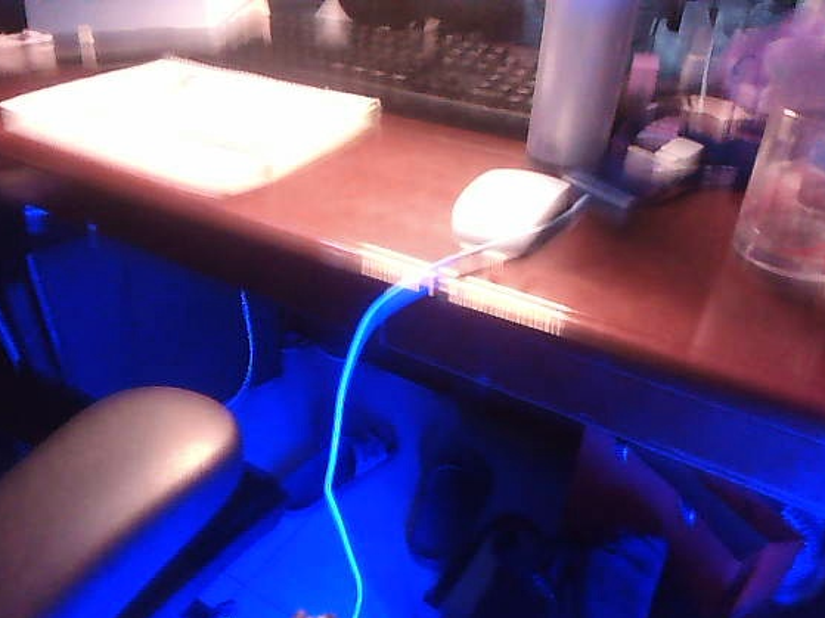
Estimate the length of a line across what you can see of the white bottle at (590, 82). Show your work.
Physical size ≈ 6.4 cm
Opposite edges: (537, 76), (621, 87)
Size in the image = √((621 − 537)² + (87 − 76)²) = 85 px
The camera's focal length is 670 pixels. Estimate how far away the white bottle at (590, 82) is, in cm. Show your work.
Depth = focal length × physical size / size in the image = 670 × 6.4 / 85 = 50.4 cm
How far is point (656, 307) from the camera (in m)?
0.381
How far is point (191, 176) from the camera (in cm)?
51.6
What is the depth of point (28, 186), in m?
0.605
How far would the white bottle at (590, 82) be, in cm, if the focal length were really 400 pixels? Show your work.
Depth = focal length × physical size / size in the image = 400 × 6.4 / 85 = 30.1 cm
